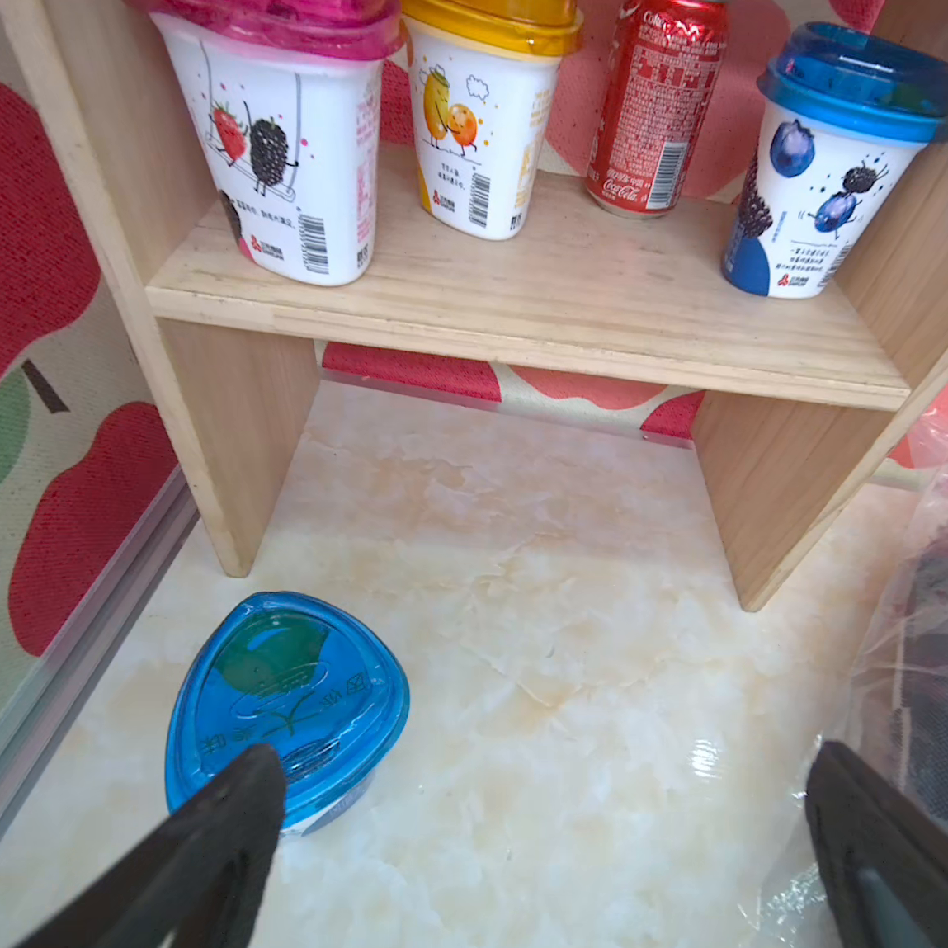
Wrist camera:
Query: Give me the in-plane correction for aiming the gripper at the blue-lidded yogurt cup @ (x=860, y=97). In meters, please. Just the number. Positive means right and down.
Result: (0.139, -0.110)
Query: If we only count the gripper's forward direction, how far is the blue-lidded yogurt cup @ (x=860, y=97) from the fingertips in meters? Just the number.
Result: 0.228
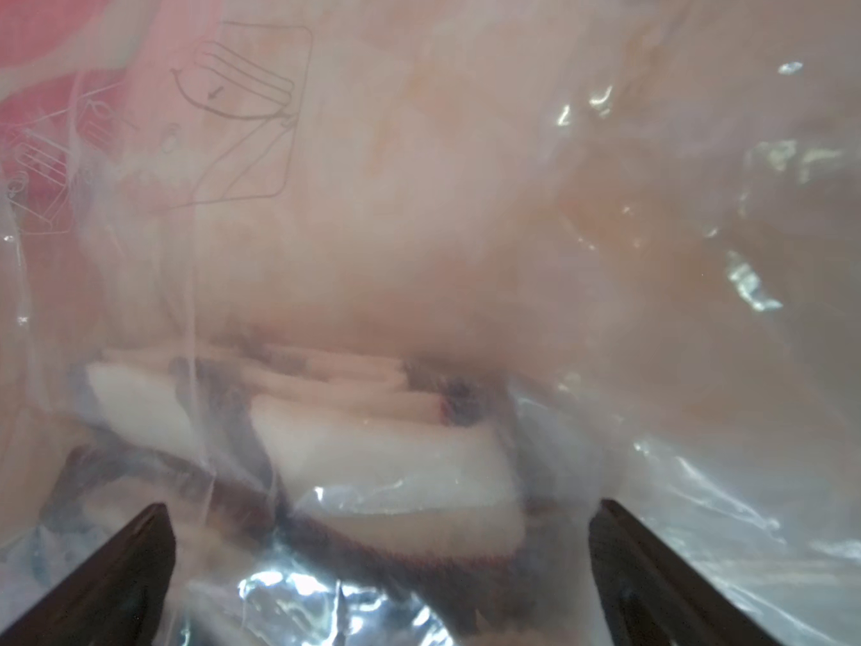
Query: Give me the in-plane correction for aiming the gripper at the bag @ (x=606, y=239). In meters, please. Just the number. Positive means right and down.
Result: (0.057, -0.051)
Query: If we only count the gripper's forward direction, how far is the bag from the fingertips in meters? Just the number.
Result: 0.038
